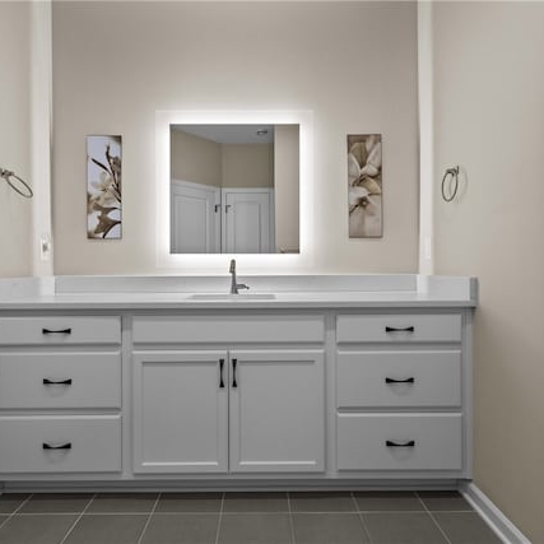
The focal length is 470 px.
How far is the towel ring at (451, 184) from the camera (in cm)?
214.8
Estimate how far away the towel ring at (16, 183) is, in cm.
217.8
